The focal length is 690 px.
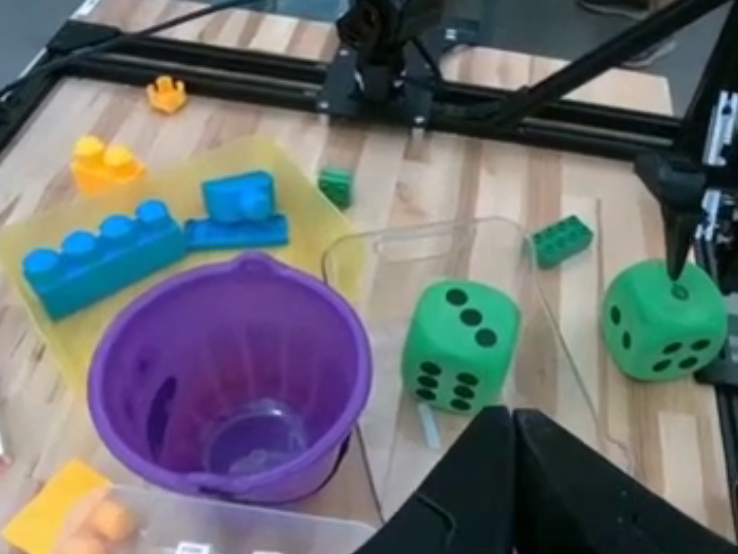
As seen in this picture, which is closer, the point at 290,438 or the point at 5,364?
the point at 290,438

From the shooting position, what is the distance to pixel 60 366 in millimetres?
587

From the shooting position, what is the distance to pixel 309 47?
0.899 m

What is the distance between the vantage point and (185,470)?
0.494 meters

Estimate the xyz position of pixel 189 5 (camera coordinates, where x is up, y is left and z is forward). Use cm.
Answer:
(35.3, 23.0, 95.3)

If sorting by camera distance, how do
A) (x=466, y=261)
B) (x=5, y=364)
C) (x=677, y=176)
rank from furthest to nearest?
(x=466, y=261) → (x=5, y=364) → (x=677, y=176)

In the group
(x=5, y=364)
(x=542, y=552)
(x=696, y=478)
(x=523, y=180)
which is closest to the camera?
(x=542, y=552)

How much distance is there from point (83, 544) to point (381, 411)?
231 millimetres

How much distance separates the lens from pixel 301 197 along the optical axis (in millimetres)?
665

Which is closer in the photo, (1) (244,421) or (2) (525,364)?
(1) (244,421)

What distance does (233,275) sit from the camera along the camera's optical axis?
0.481 metres

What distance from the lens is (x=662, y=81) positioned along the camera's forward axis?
0.891 meters

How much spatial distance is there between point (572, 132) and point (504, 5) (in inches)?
77.68

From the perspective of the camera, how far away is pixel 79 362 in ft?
1.933

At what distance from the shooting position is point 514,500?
0.255ft

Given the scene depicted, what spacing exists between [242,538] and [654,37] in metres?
0.583

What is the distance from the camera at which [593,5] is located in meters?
2.572

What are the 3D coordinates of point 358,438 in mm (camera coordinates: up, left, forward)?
(-129, 7, 545)

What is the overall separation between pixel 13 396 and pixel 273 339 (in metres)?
0.223

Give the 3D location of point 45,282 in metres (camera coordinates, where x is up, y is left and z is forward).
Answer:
(-0.006, 0.257, 0.585)

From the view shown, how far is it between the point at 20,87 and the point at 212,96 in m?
0.200

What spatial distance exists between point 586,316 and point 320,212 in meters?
0.270

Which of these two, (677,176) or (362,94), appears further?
(362,94)
